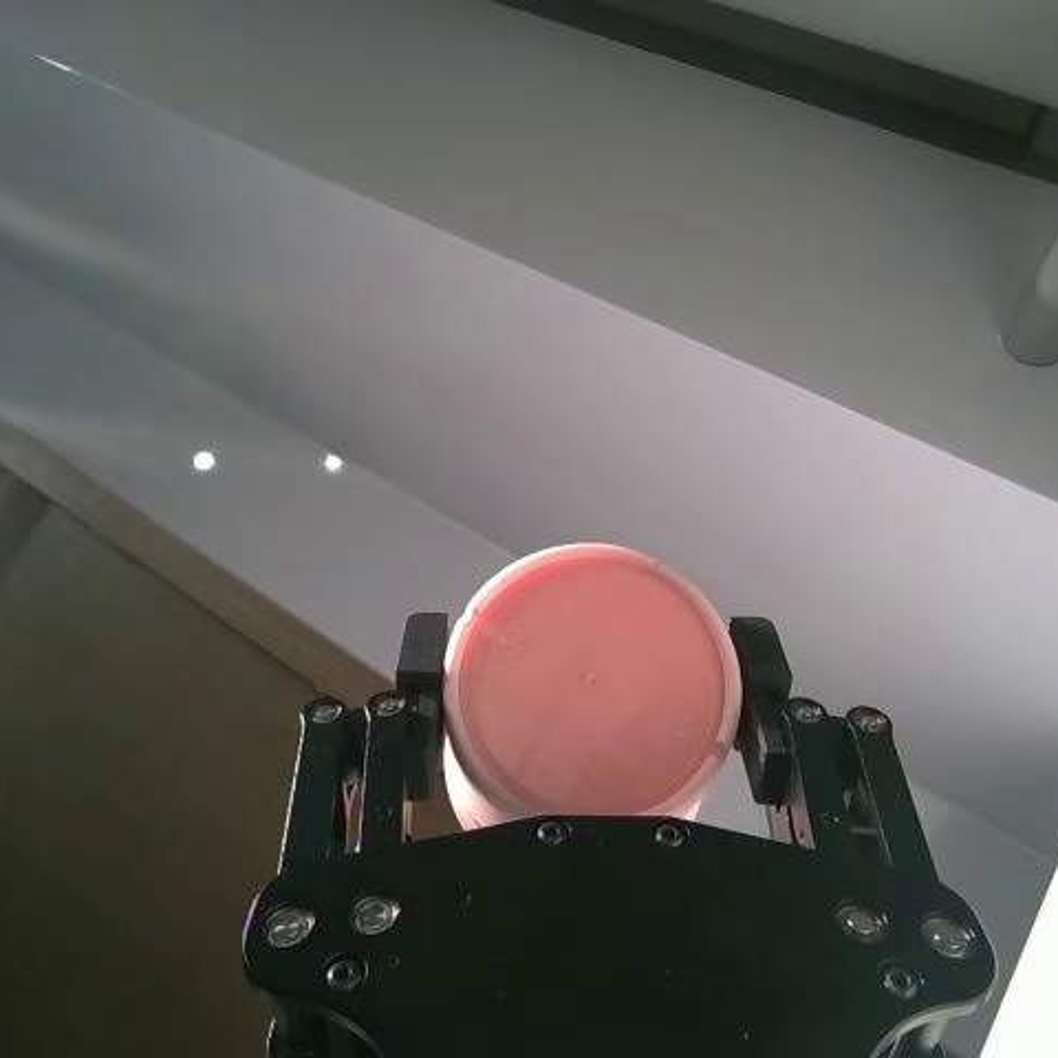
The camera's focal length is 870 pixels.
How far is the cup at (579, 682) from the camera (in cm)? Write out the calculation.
Actual size ≈ 5.4 cm
Opposite edges: (444, 689), (739, 674)
Apparent size = √((739 − 444)² + (689 − 674)²) = 295 px
Distance = focal length × actual size ÷ apparent size = 870 × 5.4 ÷ 295 = 15.9 cm
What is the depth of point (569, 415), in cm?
88.3
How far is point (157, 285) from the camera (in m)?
1.23
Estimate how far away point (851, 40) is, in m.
0.83
